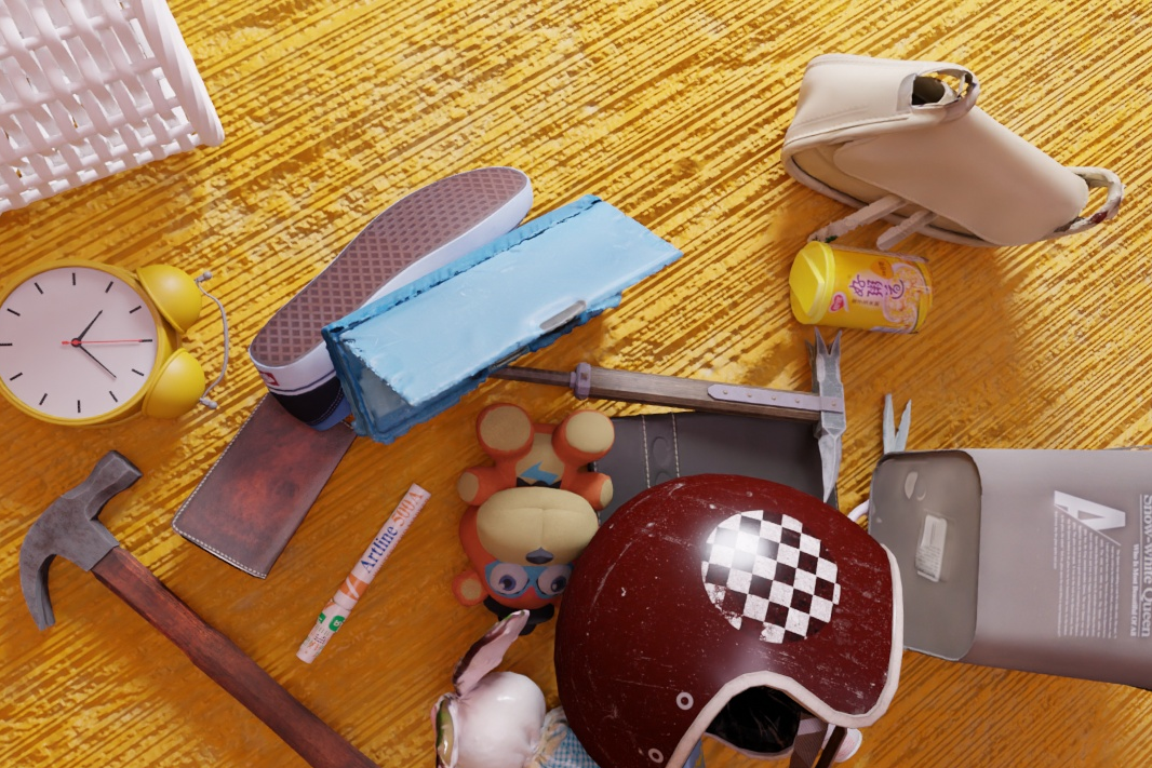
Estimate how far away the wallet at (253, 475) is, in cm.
69.0
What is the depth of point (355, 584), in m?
0.714
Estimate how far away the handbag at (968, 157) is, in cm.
78.1
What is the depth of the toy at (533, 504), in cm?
72.1
